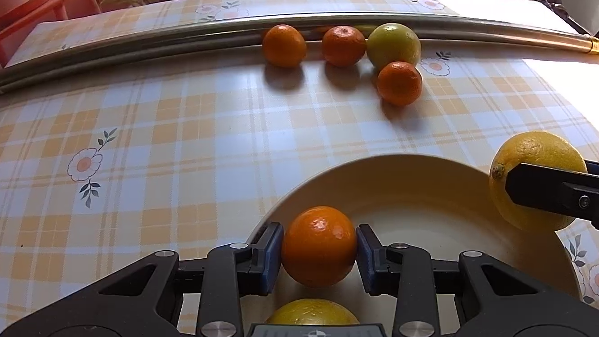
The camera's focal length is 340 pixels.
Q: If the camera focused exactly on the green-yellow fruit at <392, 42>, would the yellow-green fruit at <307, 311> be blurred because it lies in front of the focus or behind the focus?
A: in front of the focus
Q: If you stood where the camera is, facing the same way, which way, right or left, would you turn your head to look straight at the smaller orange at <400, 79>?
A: right
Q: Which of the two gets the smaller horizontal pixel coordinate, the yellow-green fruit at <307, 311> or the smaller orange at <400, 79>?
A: the yellow-green fruit
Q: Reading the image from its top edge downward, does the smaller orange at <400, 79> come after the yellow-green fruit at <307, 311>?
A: no
